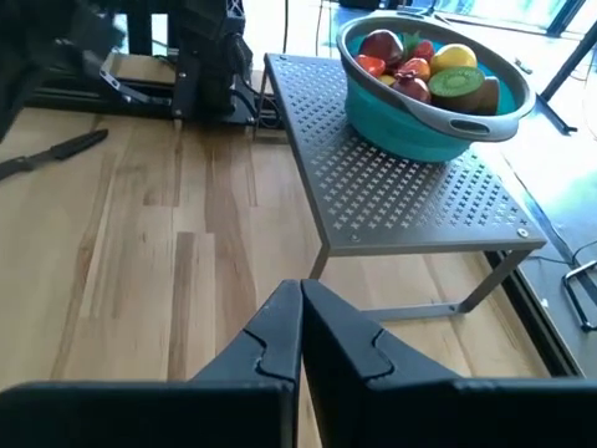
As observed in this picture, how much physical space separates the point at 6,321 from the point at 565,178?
8.985 ft

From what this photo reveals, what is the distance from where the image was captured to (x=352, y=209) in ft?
1.181

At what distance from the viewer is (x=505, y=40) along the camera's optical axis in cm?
351.6

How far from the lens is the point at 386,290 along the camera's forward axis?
0.486 meters

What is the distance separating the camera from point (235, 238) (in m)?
0.483

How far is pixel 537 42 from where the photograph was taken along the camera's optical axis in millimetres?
3609

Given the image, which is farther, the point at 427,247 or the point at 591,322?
the point at 591,322

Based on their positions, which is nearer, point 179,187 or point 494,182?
point 494,182

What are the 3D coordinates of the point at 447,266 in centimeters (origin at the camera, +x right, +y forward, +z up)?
(18.9, 53.4, -5.5)

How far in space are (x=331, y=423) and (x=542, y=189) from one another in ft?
8.416

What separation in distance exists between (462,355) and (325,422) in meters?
0.420

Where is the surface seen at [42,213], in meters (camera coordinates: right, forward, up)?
(-0.293, 0.438, 0.012)

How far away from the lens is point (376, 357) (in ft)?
0.214

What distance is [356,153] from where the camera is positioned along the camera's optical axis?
0.417m

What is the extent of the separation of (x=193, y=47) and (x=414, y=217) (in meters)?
0.388

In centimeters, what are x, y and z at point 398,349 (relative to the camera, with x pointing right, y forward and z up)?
(1.7, 6.9, -2.1)

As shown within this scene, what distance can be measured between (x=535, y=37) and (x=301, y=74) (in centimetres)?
406.3

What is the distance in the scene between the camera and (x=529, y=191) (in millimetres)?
2236

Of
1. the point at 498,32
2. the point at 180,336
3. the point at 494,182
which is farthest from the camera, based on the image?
the point at 498,32

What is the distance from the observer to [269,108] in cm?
64.6

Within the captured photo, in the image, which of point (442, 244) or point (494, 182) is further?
point (494, 182)

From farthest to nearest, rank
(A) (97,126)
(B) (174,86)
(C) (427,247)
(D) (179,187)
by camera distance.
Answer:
1. (B) (174,86)
2. (A) (97,126)
3. (D) (179,187)
4. (C) (427,247)

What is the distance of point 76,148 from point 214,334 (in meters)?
0.317
